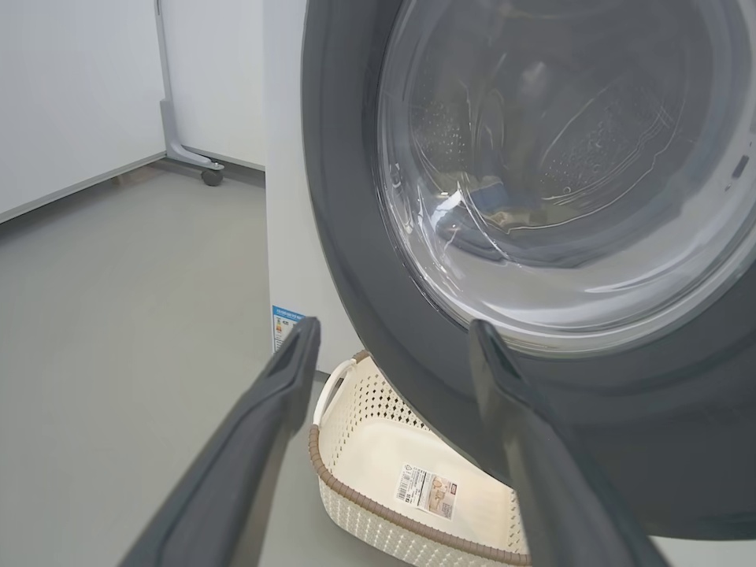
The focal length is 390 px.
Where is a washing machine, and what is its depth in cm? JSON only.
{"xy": [584, 172], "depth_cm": 39.7}
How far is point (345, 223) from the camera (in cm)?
41.5
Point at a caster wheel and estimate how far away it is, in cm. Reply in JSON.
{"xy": [209, 176], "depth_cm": 117.9}
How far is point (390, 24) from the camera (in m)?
0.336
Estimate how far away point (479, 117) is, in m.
0.398
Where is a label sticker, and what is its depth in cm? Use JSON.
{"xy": [427, 491], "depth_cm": 52.7}
